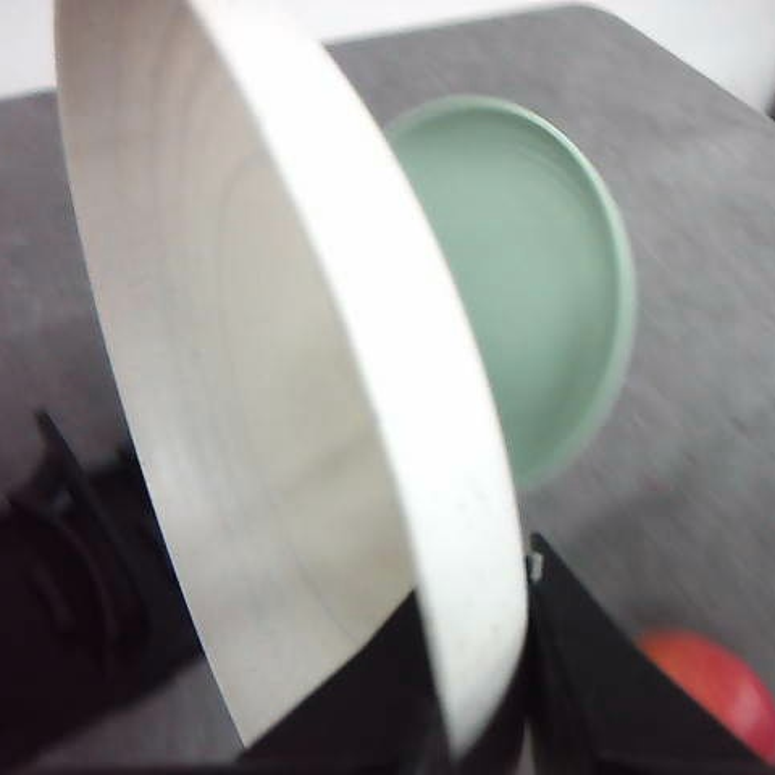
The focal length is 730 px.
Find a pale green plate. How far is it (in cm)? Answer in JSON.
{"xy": [525, 217], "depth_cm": 36.7}
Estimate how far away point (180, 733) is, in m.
0.322
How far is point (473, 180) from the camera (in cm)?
37.8
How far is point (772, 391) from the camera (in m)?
0.531
